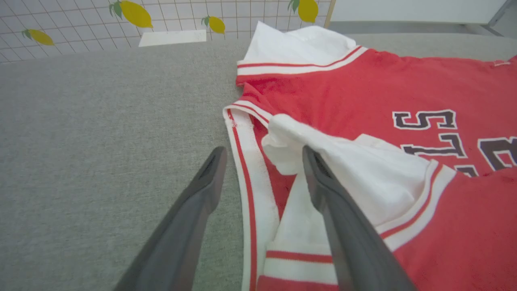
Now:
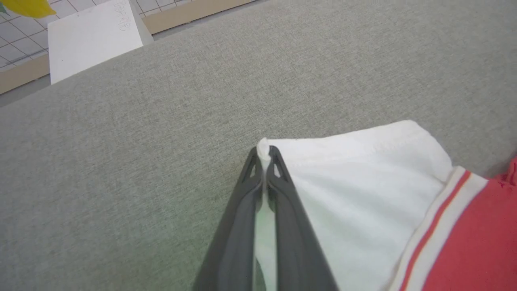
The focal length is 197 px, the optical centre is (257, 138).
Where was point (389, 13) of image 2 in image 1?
[389, 47]
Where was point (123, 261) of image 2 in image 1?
[178, 118]
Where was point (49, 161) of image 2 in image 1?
[148, 69]
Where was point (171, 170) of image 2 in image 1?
[221, 85]
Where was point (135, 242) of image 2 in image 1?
[188, 111]
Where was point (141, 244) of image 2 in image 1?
[192, 112]
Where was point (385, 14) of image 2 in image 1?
[385, 47]
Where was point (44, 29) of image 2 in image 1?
[139, 35]
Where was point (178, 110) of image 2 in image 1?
[234, 63]
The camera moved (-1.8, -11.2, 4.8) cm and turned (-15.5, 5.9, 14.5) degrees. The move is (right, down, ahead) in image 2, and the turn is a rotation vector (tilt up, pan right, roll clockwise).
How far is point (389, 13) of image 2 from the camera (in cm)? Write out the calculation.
Same point in image 1: (389, 47)
Lens distortion: small
Without the rotation = (389, 47) rotated by (15.5, -5.9, -14.5) degrees = (348, -55)
Parallax in y = -55 - 13 = -68 px
Pixels from centre = -55 - 138 = -193 px
Depth = (focal length * move down - pixels from centre * move ahead) / parallax = (197 * (-11.2) - (-193) * 4.8) / (-68) = (-2206.4 - (-926.4)) / (-68) = -1280 / (-68) = 18.8 cm
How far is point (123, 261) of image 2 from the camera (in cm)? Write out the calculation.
Same point in image 1: (178, 118)
Lens distortion: too large to triangulate
Estimated depth: about 10.7 cm
